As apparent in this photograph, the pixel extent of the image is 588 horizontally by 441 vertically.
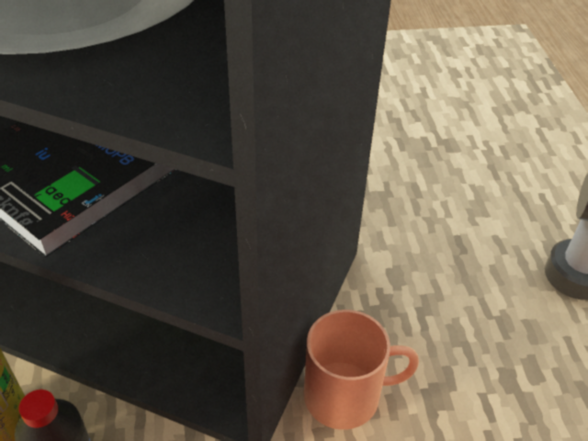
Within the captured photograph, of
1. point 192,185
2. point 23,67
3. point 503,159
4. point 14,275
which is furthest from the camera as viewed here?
point 503,159

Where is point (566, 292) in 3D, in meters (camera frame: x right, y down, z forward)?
(0.342, 0.090, 0.853)

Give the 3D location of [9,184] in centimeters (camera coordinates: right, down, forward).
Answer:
(-27.1, -3.5, 64.9)

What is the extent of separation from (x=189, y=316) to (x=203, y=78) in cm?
20.4

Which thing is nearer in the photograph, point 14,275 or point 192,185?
point 192,185

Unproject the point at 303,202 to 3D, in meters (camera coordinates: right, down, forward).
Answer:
(0.008, -0.015, 0.553)

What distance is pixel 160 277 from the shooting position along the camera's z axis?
60.5cm

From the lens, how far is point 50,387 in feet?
2.477

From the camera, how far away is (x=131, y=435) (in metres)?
0.717

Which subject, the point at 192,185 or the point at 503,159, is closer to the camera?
the point at 192,185

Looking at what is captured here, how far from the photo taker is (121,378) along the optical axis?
2.454 ft

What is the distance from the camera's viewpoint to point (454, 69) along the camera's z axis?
121.0cm

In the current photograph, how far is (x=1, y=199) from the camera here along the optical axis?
0.634 metres

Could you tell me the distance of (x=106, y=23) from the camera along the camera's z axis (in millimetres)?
532

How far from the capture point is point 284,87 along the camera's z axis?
0.422 meters

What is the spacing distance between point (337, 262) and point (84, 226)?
0.946 ft

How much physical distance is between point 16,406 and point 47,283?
0.213 metres

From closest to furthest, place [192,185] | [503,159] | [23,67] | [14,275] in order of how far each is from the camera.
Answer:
[23,67] → [192,185] → [14,275] → [503,159]

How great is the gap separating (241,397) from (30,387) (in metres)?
0.236

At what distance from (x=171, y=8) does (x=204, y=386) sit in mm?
409

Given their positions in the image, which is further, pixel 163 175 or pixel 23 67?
pixel 163 175

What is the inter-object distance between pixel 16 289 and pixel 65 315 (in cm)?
7.8

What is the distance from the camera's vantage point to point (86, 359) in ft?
2.504
